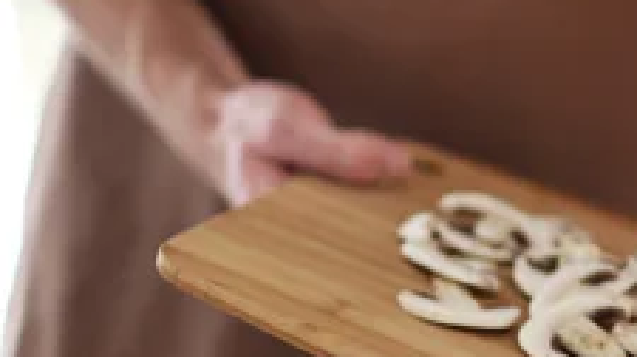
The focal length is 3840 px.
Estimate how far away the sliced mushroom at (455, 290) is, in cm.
178.0
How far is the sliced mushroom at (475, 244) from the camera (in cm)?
183.5
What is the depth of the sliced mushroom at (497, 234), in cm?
185.8
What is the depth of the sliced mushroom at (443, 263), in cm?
180.7
